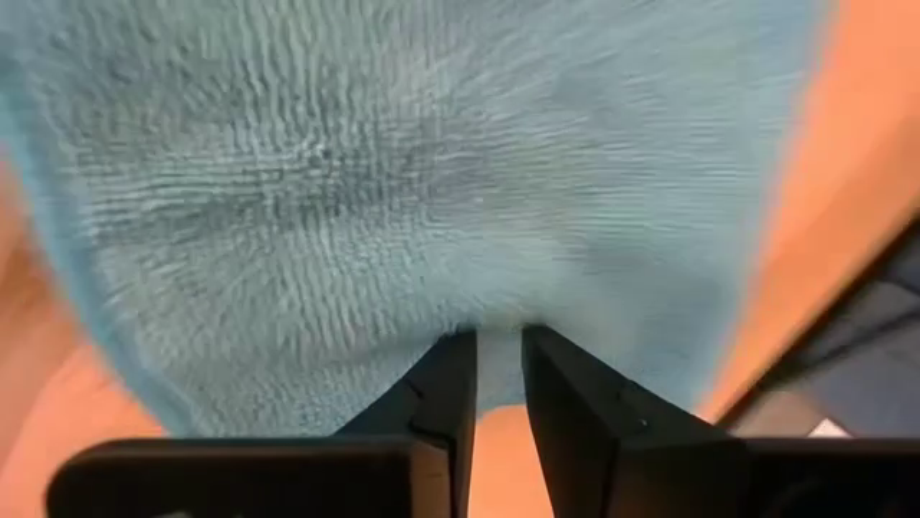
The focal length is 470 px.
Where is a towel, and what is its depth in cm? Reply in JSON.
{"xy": [342, 179], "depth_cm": 8.7}
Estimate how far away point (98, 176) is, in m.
0.072
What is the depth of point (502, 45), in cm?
8.5
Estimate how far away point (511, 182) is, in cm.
10.0
